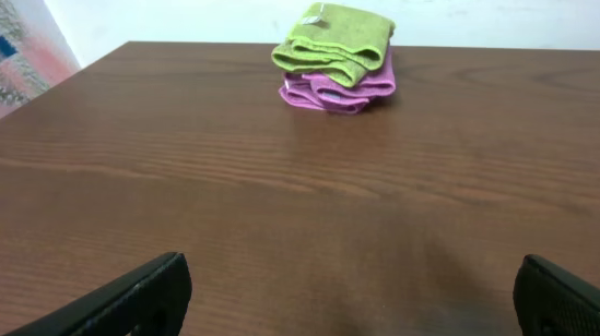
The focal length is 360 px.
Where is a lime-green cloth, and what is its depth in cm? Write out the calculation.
Location: (336, 47)
Opposite edges: (290, 31), (384, 56)
Span in pixels = sqrt((384 - 290)^2 + (56 - 31)^2) = 97 px
Real span: about 11.4 cm
Depth = focal length * real span / span in pixels = 360 * 11.4 / 97 = 42.3 cm
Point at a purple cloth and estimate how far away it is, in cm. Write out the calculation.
Location: (310, 92)
Opposite edges: (287, 101), (394, 75)
Span in pixels = sqrt((394 - 287)^2 + (101 - 75)^2) = 110 px
Real span: about 13.7 cm
Depth = focal length * real span / span in pixels = 360 * 13.7 / 110 = 44.8 cm
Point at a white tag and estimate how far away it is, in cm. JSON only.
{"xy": [310, 20], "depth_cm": 43.2}
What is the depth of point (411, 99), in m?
0.46
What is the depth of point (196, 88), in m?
0.51
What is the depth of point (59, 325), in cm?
5.9
